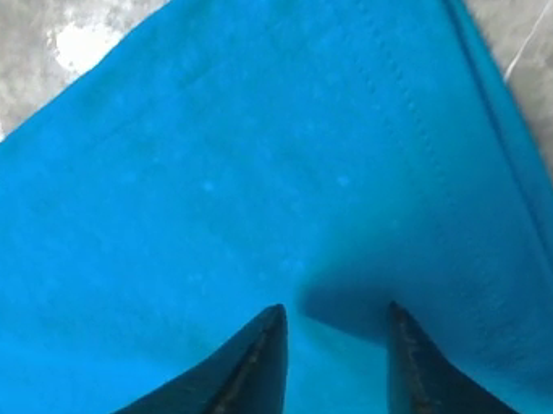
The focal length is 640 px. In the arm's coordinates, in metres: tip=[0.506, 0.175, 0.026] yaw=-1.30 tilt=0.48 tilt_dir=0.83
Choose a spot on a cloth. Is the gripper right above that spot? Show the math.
Cloth: pixel (303, 139)
Where the gripper would land: (341, 308)
Gap right in the image: about -0.008 m
Gap up in the image: about 0.043 m
Image right, in the arm's axes = (cos(yaw), sin(yaw)) = (cos(-1.30), sin(-1.30)) = (0.267, -0.964)
Image up, in the arm's axes = (-sin(yaw), cos(yaw)) = (0.964, 0.267)
Move = gap right * image right + gap up * image up = -0.008 * (0.267, -0.964) + 0.043 * (0.964, 0.267) = (0.039, 0.019) m
Target = tip + move = (0.506, 0.175) + (0.039, 0.019) = (0.545, 0.194) m
Length of the move = sqrt(0.039^2 + 0.019^2) = 0.043 m
Lined up (within 0.02 m)? 0.043 >= 0.02, so no
